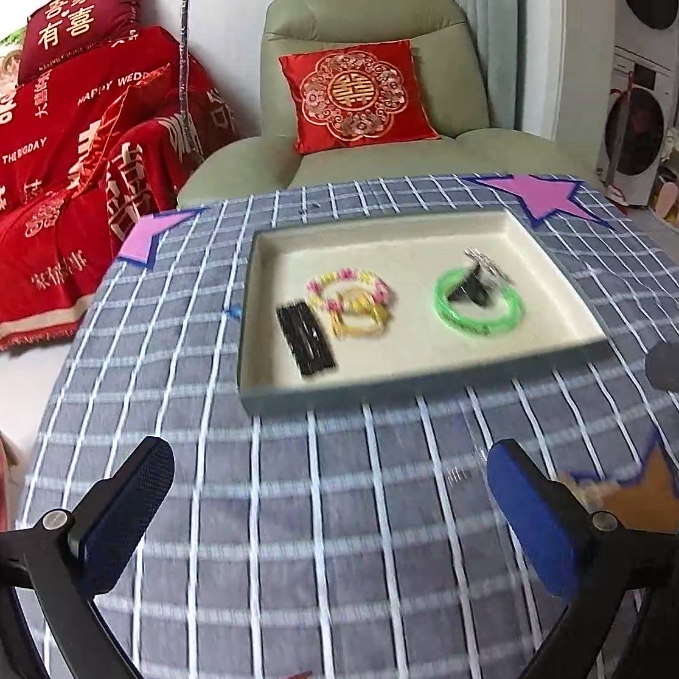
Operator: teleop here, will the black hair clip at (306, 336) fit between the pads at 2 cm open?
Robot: nope
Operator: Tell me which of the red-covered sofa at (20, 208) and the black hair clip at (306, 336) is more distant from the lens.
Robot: the red-covered sofa
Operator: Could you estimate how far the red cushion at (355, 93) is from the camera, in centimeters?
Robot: 91.7 cm
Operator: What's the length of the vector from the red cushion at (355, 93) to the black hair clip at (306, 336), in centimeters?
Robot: 92.7 cm
